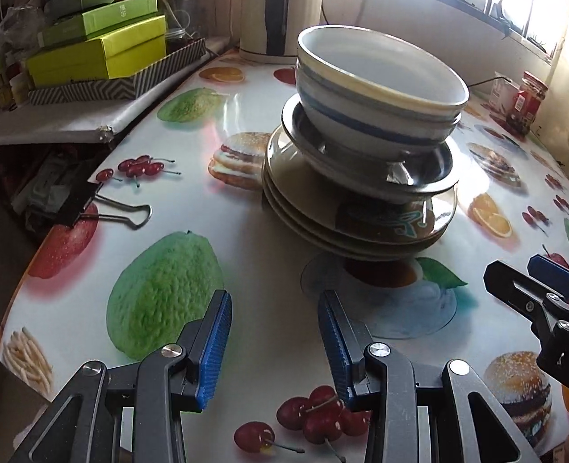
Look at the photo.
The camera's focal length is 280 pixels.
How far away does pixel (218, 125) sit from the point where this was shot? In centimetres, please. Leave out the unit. 26.3
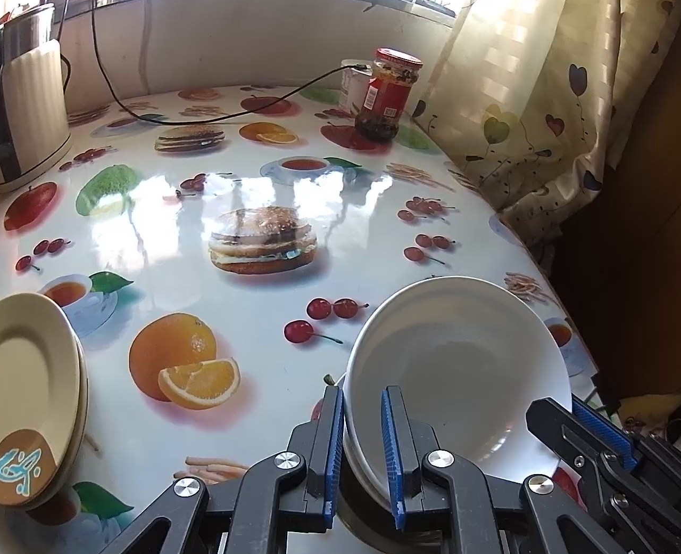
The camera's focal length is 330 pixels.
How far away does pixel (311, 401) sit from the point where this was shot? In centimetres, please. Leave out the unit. 19.7
